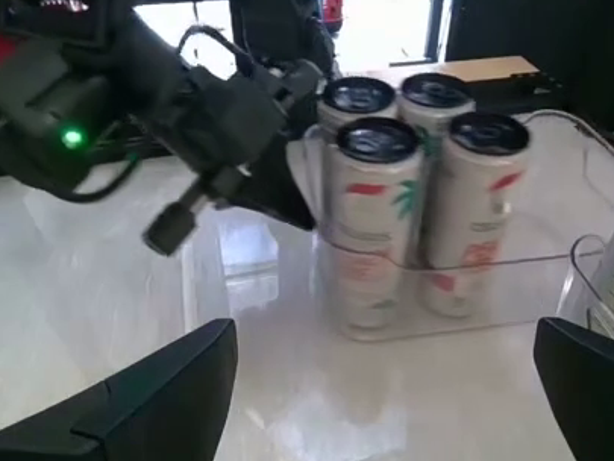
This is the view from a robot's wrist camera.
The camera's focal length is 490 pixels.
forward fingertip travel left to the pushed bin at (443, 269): 0.25 m.
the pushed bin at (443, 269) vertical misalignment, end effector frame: 0.09 m down.
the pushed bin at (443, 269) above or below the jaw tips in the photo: Above.
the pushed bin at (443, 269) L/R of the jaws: Right.
